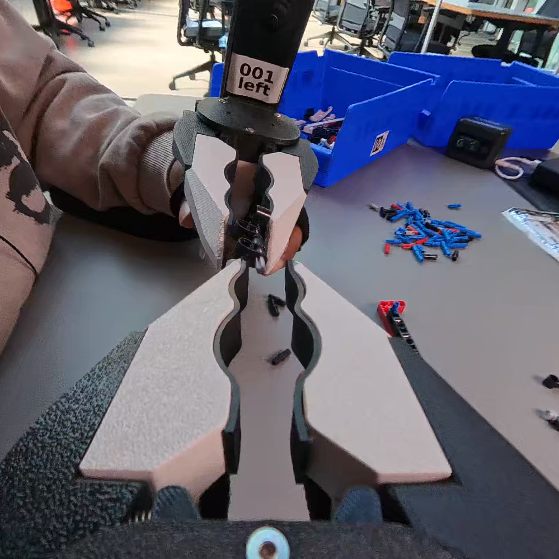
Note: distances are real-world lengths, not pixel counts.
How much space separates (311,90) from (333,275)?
46.9 centimetres

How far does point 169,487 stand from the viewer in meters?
0.058

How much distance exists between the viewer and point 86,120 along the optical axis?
0.328m

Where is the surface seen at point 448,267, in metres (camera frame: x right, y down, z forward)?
(0.170, -0.011, 0.373)

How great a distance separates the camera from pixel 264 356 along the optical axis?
0.262 m

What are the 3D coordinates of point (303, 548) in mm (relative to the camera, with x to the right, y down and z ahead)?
(3, 37, 48)

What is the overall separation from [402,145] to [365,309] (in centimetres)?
43.3

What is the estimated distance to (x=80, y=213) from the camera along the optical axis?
0.370 metres

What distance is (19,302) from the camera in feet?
0.833

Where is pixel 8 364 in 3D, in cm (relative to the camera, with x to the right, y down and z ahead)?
(-18.0, 5.7, 23.4)

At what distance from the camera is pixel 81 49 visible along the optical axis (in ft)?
12.637

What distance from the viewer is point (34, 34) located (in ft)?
1.079

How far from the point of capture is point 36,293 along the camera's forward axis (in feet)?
0.939

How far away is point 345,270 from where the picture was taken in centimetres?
35.2

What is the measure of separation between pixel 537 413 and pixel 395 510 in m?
0.251
